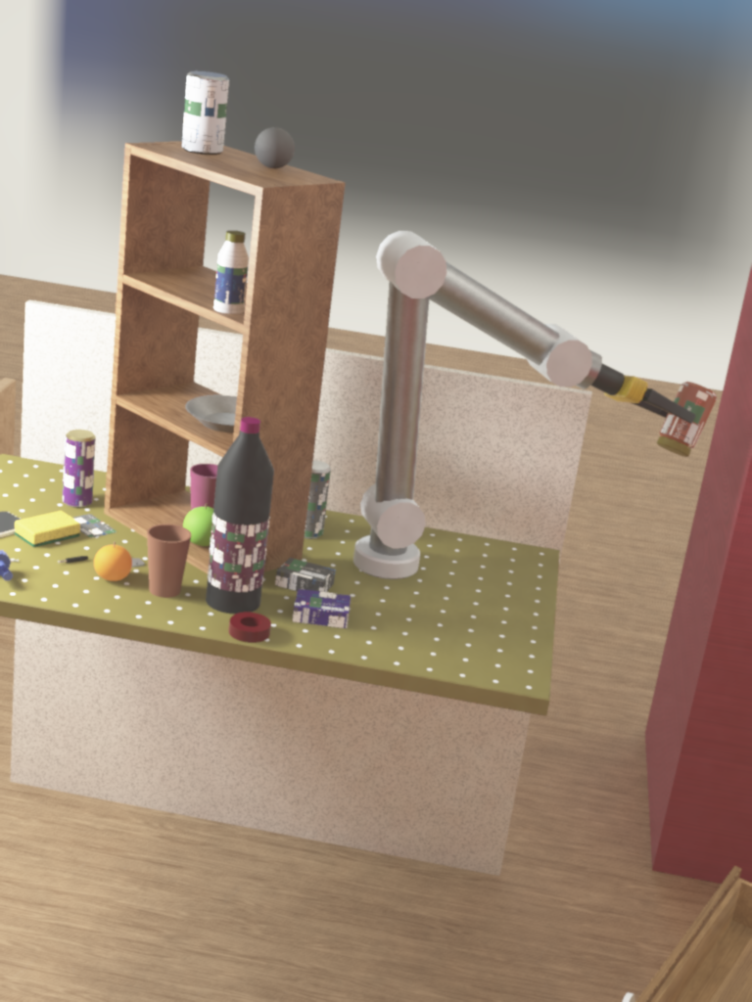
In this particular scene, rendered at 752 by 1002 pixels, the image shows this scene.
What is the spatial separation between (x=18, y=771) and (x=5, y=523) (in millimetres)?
939

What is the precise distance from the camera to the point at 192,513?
2.457 meters

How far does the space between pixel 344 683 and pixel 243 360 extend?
982mm

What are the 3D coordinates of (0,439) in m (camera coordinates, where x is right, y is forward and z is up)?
(-1.033, 3.992, 0.168)

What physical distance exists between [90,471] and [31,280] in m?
4.686

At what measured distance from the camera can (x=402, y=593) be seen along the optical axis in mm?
2438

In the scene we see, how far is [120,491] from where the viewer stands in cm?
257.8

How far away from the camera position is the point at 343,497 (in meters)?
2.858

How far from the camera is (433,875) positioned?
122.17 inches

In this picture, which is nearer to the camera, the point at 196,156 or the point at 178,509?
the point at 196,156

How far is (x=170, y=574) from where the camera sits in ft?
7.538

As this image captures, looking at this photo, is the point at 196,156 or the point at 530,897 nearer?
the point at 196,156

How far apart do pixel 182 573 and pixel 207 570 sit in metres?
0.101

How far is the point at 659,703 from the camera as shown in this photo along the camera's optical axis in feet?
11.722

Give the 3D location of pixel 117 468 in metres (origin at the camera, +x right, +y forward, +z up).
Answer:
(-0.454, 2.553, 0.058)

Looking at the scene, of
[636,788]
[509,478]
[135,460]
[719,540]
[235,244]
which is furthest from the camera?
[636,788]

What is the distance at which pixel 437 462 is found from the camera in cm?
280.3
